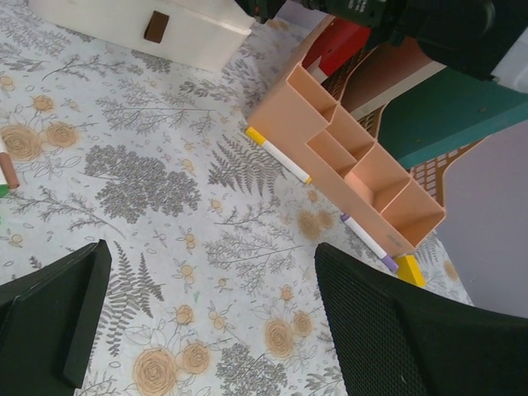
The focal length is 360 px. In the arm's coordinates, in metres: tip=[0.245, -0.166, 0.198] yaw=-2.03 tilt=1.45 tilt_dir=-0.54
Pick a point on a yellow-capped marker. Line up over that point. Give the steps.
Yellow-capped marker: pixel (277, 156)
Where the gripper would land: (88, 329)
Gap right in the picture ~ 0.220 m
Gap up in the picture ~ 0.265 m
Picture right, in the arm's axes = (cos(yaw), sin(yaw)) = (cos(-2.03), sin(-2.03)) = (-0.443, -0.896)
Picture up, in the arm's axes = (-sin(yaw), cos(yaw)) = (0.896, -0.443)
Move = gap right * picture right + gap up * picture up = 0.220 * (-0.443, -0.896) + 0.265 * (0.896, -0.443) = (0.140, -0.315) m
New position = tip + move = (0.245, -0.166) + (0.140, -0.315) = (0.385, -0.481) m
Length of the move = sqrt(0.140**2 + (-0.315)**2) = 0.345 m
Lined up already (within 0.02 m)? 0.345 >= 0.02, so no
